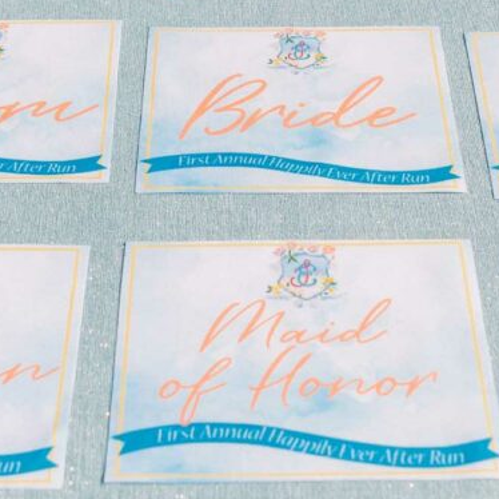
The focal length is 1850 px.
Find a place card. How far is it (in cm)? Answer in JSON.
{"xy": [302, 364], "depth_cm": 96.4}
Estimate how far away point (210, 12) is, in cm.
116.1
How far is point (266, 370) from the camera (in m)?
0.963
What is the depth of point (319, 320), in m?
0.982
